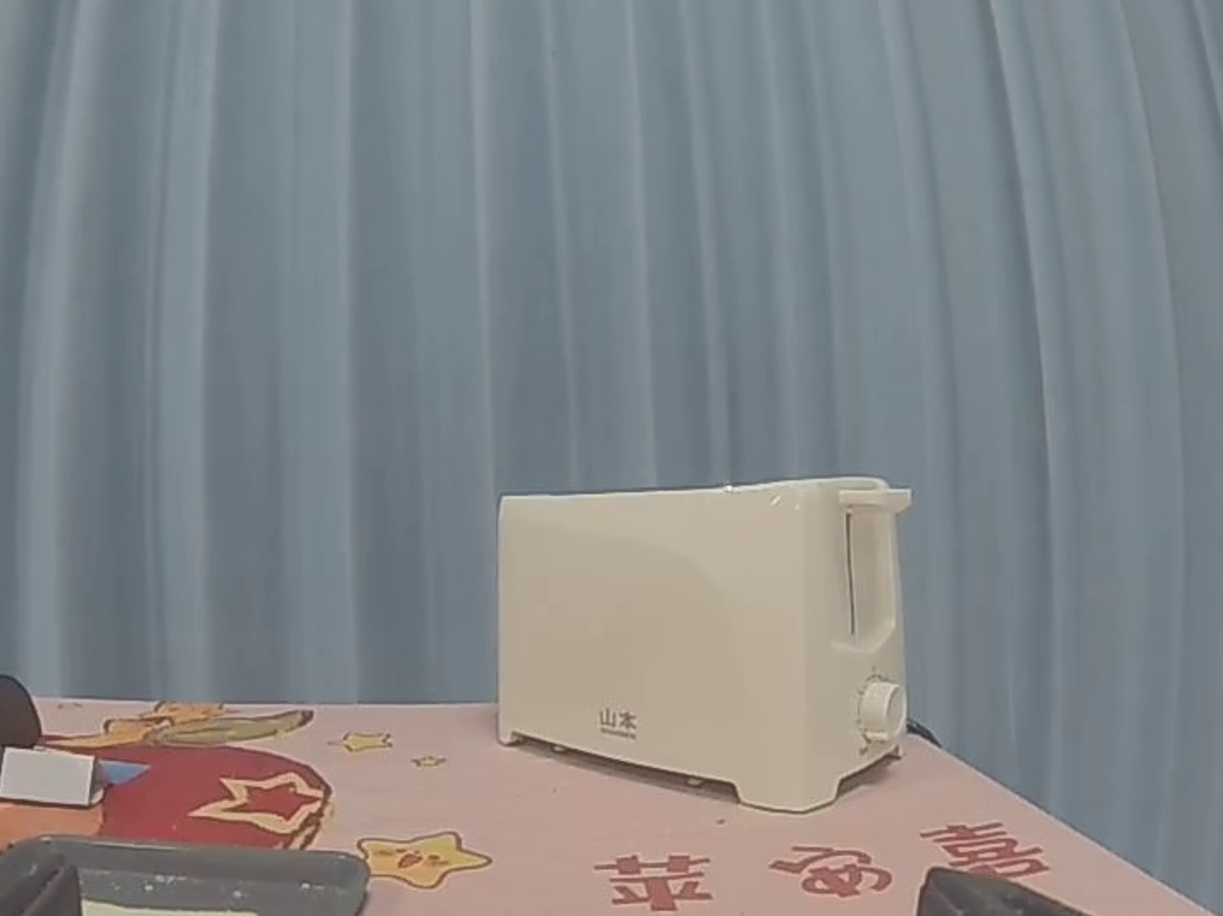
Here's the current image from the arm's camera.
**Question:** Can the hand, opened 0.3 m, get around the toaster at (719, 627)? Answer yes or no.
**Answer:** yes

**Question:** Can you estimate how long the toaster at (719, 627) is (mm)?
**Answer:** 234 mm

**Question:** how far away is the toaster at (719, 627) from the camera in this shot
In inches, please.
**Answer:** 17.1 in

